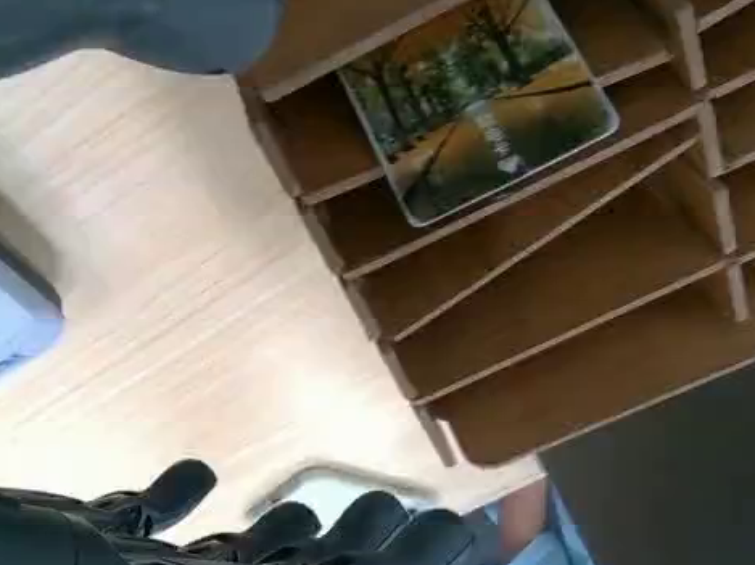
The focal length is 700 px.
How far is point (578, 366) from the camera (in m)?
0.227
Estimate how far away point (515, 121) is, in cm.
17.5
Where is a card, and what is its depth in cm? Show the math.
Position in the image: (478, 95)
Opposite edges: (378, 152), (576, 47)
Span in pixels = sqrt((576 - 378)^2 + (152 - 47)^2) = 224 px
Actual span ≈ 5.5 cm
Depth = focal length * actual span / span in pixels = 700 * 5.5 / 224 = 17.2 cm
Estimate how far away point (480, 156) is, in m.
0.177
